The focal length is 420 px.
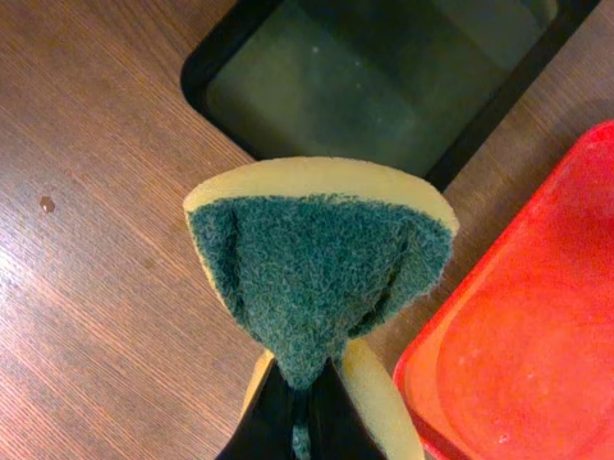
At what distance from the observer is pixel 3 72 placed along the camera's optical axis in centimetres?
29.9

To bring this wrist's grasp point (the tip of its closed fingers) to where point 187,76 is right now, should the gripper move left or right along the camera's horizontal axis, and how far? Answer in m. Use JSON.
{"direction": "left", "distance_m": 0.077}

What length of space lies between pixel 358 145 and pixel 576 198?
7.21 inches

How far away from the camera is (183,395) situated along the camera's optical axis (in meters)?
0.31

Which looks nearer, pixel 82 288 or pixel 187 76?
pixel 187 76

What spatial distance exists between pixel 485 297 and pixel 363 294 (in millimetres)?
284

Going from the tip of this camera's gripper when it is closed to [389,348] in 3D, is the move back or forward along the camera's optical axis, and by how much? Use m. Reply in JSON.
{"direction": "forward", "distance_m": 0.227}

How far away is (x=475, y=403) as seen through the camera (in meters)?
0.33

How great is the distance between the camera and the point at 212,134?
311 mm

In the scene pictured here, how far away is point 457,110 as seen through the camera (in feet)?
1.06

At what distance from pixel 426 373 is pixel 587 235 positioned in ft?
0.57

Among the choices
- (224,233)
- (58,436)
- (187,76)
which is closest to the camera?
(224,233)

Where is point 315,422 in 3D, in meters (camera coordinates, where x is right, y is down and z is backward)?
(0.001, 0.030, -0.065)

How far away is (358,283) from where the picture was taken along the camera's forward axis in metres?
0.08

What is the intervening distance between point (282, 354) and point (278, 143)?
0.25m

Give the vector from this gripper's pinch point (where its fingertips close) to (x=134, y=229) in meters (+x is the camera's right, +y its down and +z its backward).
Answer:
(-0.126, -0.034, -0.211)

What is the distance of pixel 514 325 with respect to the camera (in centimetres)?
32.9

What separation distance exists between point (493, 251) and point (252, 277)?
0.967 ft

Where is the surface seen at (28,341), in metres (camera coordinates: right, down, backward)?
(-0.203, 0.082, -0.299)

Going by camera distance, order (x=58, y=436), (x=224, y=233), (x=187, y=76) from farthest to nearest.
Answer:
(x=58, y=436) > (x=187, y=76) > (x=224, y=233)

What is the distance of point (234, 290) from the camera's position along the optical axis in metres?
0.08

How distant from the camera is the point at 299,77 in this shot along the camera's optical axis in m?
0.31

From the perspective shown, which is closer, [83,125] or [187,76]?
[187,76]

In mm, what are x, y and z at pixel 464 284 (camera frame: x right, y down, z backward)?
(124, 43, -325)

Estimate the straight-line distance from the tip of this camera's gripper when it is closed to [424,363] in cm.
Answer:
25.6

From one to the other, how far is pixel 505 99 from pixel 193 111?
241mm

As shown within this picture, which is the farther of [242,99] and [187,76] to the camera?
[242,99]
